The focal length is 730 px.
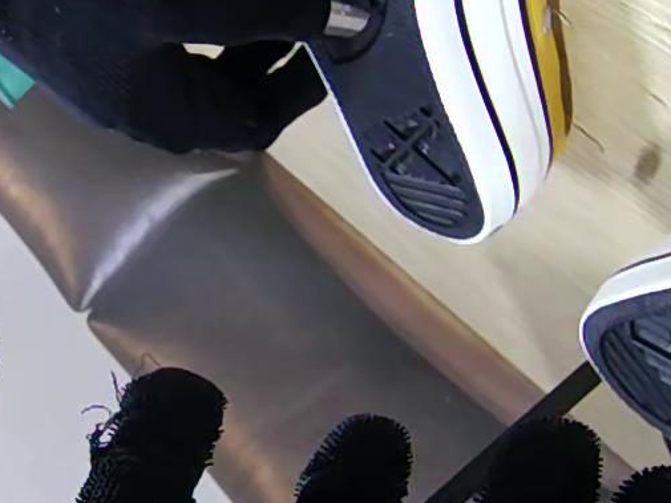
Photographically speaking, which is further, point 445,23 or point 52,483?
point 52,483

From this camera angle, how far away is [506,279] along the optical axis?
1.446 ft

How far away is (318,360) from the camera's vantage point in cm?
57.1

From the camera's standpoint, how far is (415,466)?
0.526m

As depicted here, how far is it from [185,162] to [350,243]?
6.83 inches

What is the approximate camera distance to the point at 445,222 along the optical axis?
0.282 meters

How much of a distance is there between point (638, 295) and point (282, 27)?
126 mm

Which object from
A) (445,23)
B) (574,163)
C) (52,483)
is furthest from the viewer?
(52,483)

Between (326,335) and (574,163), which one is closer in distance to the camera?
(574,163)

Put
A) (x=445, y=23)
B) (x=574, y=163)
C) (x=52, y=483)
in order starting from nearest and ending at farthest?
(x=445, y=23) → (x=574, y=163) → (x=52, y=483)

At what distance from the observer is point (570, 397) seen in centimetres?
37.0

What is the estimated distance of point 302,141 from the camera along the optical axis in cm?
57.6

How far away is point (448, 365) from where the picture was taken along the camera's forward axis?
554 mm

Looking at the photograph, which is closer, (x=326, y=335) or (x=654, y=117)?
(x=654, y=117)

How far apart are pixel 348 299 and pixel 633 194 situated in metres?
0.313

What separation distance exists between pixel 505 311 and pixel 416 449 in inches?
4.99

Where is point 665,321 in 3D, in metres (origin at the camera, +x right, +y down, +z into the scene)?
(0.088, 0.020, 0.220)

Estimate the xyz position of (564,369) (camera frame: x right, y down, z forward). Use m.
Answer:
(0.132, 0.072, 0.461)

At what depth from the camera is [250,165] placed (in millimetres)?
646

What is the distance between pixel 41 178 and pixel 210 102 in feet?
1.567

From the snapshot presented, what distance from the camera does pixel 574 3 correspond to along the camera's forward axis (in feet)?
0.818

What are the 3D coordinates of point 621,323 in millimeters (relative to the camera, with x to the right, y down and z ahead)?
(84, 23, 239)

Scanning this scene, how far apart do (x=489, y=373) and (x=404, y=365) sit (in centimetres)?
6.0
